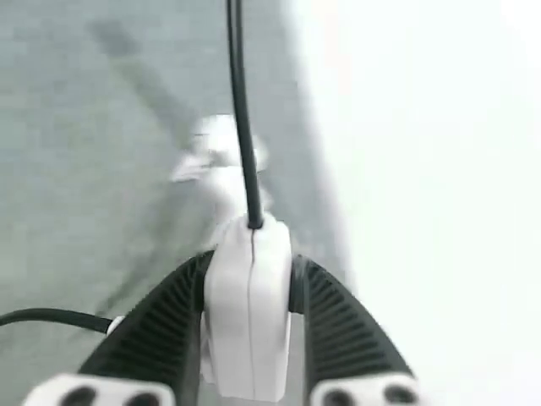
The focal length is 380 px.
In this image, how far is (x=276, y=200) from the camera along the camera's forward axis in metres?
0.391

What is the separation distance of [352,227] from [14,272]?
0.349 meters

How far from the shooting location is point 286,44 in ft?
1.264

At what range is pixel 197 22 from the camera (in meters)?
0.311

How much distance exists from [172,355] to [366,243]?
1.330ft

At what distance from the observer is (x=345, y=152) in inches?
17.29

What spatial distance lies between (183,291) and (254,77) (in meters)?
0.291

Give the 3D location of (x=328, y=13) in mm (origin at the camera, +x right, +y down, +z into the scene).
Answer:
(50, -193, 391)

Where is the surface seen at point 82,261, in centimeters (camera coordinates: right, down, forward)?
(-13.4, 4.0, 26.1)

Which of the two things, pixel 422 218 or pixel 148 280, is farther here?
pixel 422 218

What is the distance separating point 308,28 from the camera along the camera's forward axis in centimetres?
40.7

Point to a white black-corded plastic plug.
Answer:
[251,339]

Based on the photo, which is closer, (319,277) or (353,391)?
(353,391)

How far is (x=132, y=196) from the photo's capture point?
0.926 ft

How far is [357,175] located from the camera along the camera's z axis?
440mm

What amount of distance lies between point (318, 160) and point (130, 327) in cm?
36.2

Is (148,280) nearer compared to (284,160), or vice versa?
(148,280)

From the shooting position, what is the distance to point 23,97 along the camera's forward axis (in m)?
0.231
